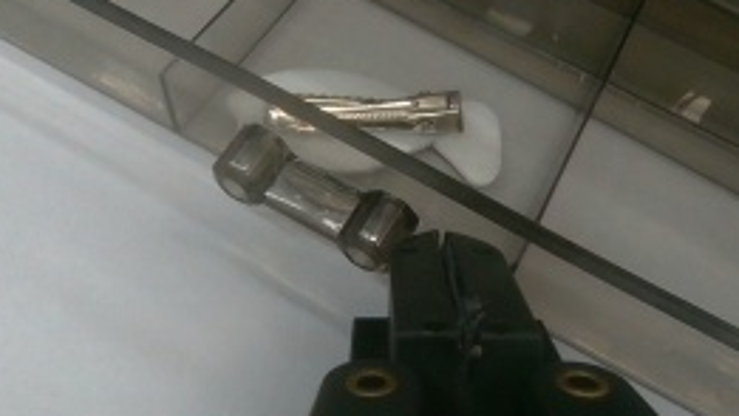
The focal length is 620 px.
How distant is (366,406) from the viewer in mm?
63

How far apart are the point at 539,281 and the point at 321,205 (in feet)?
0.124

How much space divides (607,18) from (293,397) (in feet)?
0.330

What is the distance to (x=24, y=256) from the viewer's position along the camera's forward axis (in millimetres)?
114

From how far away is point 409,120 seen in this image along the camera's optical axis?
12.2 centimetres

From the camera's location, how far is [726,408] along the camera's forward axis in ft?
0.314

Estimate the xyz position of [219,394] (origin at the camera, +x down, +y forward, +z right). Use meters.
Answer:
(0.033, 0.106, -0.026)

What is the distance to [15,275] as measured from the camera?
0.368ft

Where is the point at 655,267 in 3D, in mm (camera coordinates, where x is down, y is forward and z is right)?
(13, 127, 60)

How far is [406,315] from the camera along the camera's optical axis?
7.6 centimetres

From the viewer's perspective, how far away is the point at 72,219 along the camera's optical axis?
0.119 metres

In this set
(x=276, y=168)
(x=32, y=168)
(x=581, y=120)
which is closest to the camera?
(x=276, y=168)

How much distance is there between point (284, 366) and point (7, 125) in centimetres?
7.6

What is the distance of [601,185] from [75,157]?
0.111 metres

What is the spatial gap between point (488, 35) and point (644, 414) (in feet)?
0.362

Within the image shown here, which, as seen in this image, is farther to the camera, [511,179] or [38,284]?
[511,179]

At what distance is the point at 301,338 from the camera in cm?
11.2

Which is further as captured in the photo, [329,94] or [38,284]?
[329,94]

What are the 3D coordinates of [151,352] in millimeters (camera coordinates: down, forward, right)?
(26, 108, -39)

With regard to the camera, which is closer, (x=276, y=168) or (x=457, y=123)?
(x=276, y=168)

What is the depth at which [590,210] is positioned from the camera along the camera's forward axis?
0.434 feet

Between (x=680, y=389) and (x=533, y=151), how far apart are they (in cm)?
6.0

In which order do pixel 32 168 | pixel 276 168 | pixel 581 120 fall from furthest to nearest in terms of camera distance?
1. pixel 581 120
2. pixel 32 168
3. pixel 276 168
